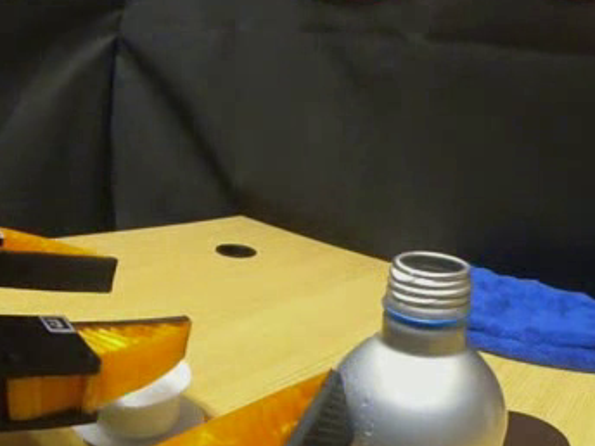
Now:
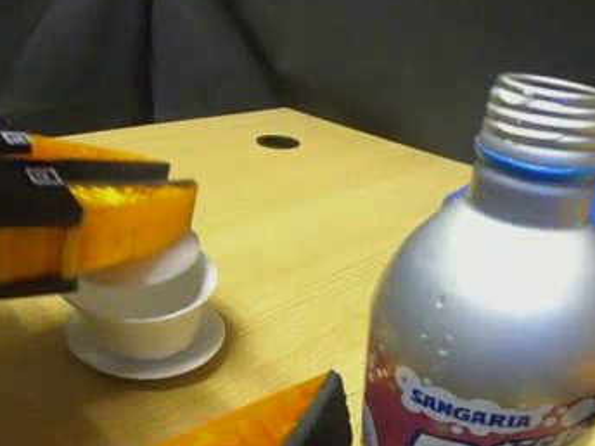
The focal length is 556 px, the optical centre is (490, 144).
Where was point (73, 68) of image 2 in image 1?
[38, 168]
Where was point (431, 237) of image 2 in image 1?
[355, 361]
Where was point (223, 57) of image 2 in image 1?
[180, 166]
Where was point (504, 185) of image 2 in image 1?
[401, 330]
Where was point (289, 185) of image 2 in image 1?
[249, 293]
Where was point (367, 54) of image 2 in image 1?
[315, 165]
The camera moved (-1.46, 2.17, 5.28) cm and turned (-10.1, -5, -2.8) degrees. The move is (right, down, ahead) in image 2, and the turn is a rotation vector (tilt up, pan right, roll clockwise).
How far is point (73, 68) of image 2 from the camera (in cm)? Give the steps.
Same point in image 1: (38, 168)
Lens distortion: too large to triangulate
Depth by eye ~ 73.3 cm
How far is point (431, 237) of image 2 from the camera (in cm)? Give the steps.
Same point in image 1: (355, 361)
Lens distortion: too large to triangulate
Depth by eye ~ 10.8 cm
